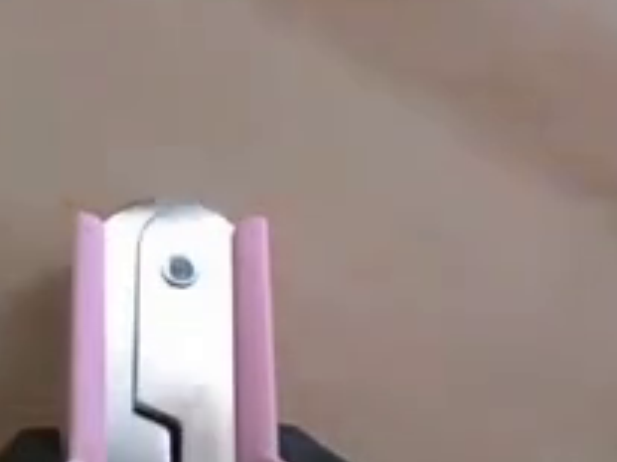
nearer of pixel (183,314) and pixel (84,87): Pixel (183,314)
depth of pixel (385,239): 13 cm
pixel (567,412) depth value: 13 cm
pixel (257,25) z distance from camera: 13 cm
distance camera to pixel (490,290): 13 cm
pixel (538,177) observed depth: 14 cm
